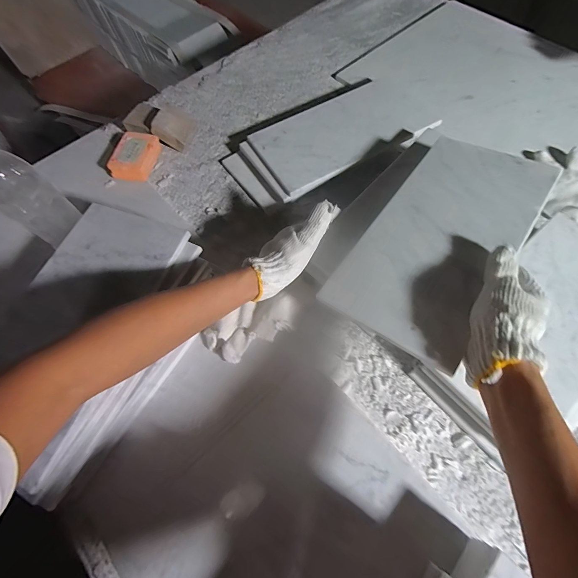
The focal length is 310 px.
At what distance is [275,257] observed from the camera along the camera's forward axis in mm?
365

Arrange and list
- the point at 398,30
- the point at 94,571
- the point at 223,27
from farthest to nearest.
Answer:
the point at 223,27, the point at 398,30, the point at 94,571

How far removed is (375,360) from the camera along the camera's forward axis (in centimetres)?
41.7

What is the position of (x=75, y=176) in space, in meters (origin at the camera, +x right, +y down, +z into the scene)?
(-0.415, -0.218, 0.612)

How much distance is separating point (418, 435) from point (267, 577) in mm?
219

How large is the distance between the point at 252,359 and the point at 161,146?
0.446m

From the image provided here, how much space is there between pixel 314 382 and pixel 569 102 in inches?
28.23

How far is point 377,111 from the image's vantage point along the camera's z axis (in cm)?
55.2

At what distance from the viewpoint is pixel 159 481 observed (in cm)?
37.0

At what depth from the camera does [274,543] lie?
13.02 inches

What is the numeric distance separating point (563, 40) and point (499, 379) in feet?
5.902

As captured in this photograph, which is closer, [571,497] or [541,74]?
[571,497]

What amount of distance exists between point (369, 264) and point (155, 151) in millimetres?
460

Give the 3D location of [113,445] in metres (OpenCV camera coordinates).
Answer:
(-0.212, 0.189, 0.382)

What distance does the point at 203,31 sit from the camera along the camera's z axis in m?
1.287

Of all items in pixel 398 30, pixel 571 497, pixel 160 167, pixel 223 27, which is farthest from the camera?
pixel 223 27

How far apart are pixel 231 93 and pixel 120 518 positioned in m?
0.742

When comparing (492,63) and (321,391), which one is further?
(492,63)

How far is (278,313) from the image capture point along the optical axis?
41.3 centimetres

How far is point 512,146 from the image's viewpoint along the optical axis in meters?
0.545

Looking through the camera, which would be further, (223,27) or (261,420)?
(223,27)

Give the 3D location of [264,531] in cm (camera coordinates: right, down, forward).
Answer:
(-2.6, 25.8, 33.5)

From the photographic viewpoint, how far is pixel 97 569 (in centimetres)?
34.7
